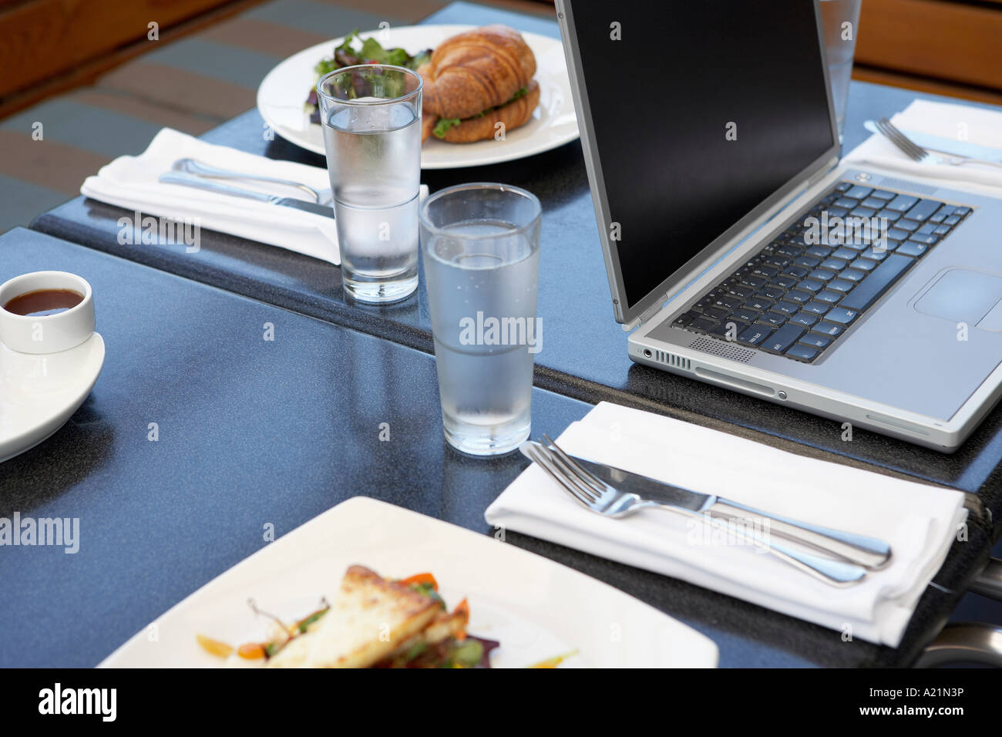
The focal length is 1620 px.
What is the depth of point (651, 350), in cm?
102.6
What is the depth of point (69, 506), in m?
0.94
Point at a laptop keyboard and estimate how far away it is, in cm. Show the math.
Location: (822, 272)
Edges: (694, 332), (969, 207)
Size in pixels = √((969 − 694)² + (332 − 207)²) = 302 px
Physical size ≈ 20.3 cm
Distance = focal length × physical size / size in pixels = 1620 × 20.3 / 302 = 108.9 cm
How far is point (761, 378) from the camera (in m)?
0.99
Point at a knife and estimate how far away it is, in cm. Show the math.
Location: (734, 509)
Edges: (571, 455), (890, 557)
Size in pixels = √((890 − 571)² + (557 − 455)²) = 335 px
Physical size ≈ 17.9 cm
Distance = focal length × physical size / size in pixels = 1620 × 17.9 / 335 = 86.6 cm
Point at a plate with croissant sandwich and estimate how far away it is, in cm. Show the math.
Location: (456, 96)
Edges: (260, 84), (570, 96)
Size in pixels = √((570 − 260)² + (96 − 84)²) = 310 px
Physical size ≈ 26.4 cm
Distance = focal length × physical size / size in pixels = 1620 × 26.4 / 310 = 138.0 cm
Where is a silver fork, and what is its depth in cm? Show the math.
Location: (633, 504)
Edges: (522, 450), (859, 580)
Size in pixels = √((859 − 522)² + (580 − 450)²) = 361 px
Physical size ≈ 19.8 cm
Distance = focal length × physical size / size in pixels = 1620 × 19.8 / 361 = 88.9 cm
